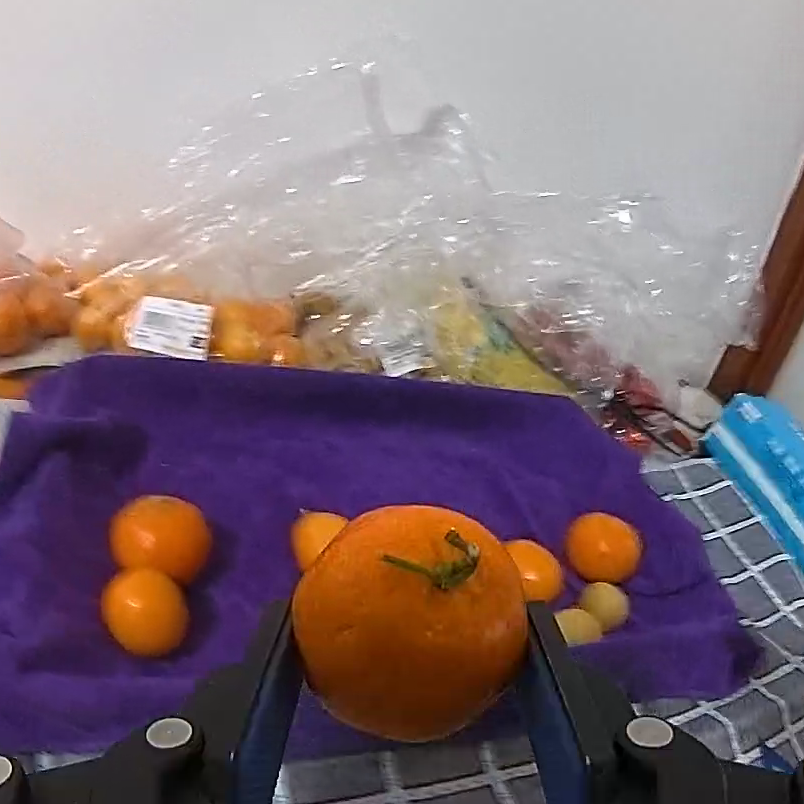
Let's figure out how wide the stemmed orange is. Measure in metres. 0.040 meters
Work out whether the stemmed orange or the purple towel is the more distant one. the purple towel
